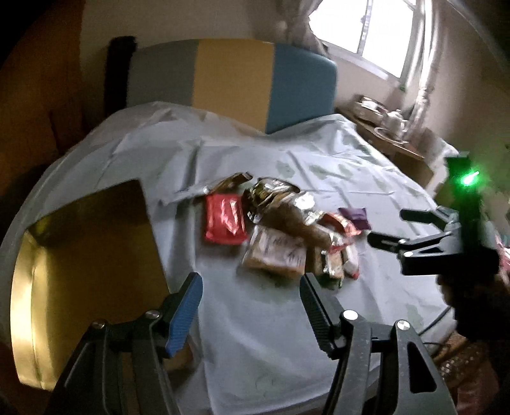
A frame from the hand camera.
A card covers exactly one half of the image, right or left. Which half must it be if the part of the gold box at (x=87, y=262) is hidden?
Left.
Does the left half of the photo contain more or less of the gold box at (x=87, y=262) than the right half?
More.
